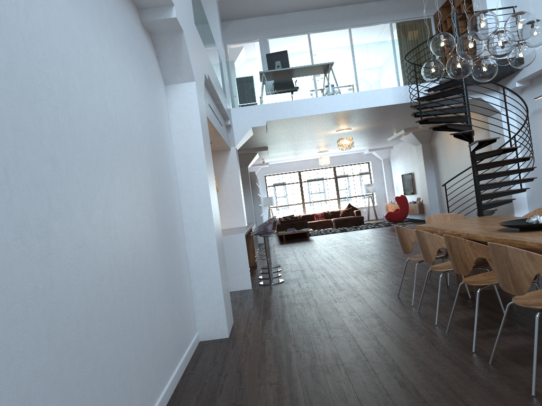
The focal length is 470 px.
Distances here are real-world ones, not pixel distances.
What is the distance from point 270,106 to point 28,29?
8.09 meters

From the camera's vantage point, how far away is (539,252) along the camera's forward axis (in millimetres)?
3996

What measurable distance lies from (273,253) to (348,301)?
6476 millimetres

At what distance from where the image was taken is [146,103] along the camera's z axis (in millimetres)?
3760

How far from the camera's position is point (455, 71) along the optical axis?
4.35 meters

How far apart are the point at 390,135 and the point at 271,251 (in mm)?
5985

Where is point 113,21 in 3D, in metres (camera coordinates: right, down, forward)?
(-1.05, -1.21, 3.12)

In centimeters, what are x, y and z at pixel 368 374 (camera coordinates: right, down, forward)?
(67, 118, 323)

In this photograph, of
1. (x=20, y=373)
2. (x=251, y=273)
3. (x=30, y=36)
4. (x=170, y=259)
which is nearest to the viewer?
(x=20, y=373)

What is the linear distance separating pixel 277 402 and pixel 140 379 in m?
0.86

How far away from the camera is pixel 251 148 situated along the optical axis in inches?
553

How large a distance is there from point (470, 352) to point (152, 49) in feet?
11.9

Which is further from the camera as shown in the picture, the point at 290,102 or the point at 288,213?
the point at 288,213

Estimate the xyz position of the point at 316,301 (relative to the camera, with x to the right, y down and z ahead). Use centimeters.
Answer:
(56, 120, 574)

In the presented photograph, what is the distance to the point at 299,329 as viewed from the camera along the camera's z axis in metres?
4.58

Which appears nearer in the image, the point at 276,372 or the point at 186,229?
the point at 276,372

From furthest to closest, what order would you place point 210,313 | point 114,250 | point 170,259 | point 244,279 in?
point 244,279 > point 210,313 > point 170,259 > point 114,250

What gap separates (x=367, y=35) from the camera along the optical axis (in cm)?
1280

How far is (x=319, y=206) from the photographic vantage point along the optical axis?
2089cm

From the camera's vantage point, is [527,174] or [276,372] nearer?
[276,372]

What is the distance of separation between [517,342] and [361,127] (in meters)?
9.75

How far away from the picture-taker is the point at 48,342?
5.69 ft

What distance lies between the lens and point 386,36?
12796 millimetres
